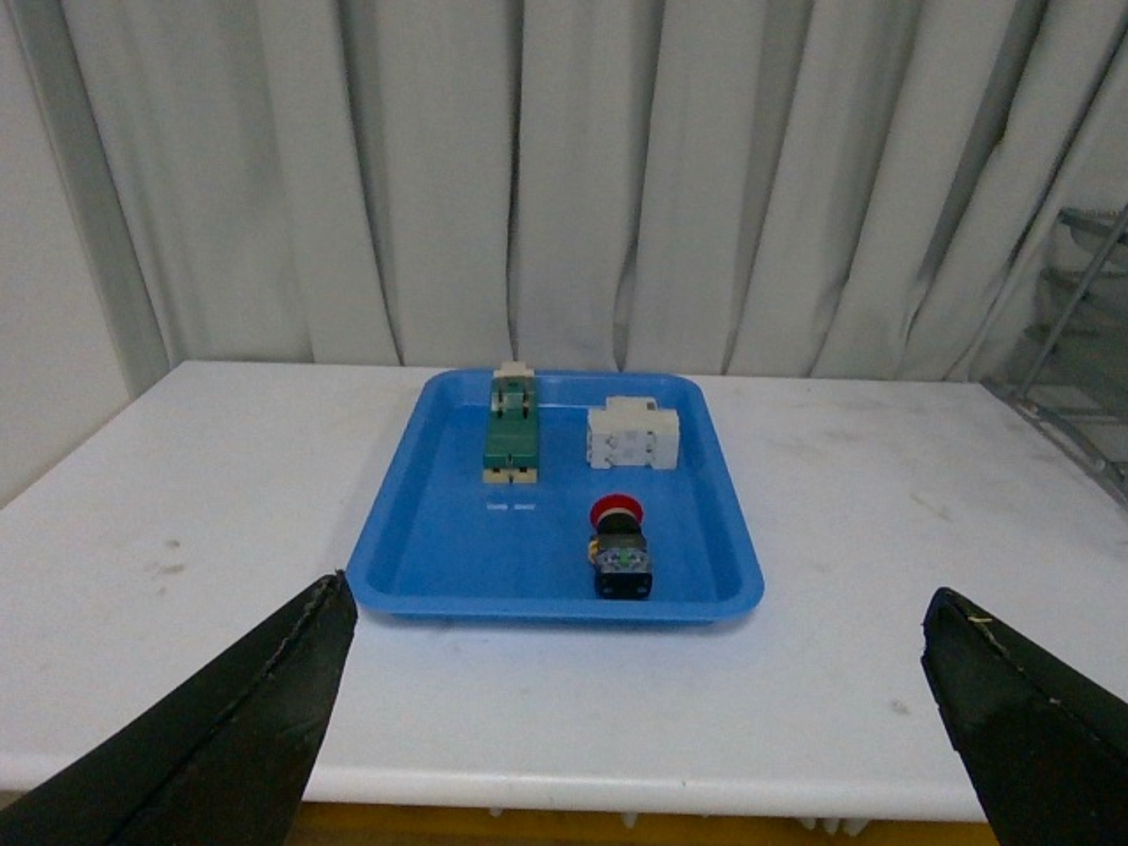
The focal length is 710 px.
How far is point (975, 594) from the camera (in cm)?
48.4
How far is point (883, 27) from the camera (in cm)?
57.3
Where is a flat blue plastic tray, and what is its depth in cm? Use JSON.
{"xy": [443, 549], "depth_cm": 51.5}
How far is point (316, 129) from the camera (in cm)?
62.0
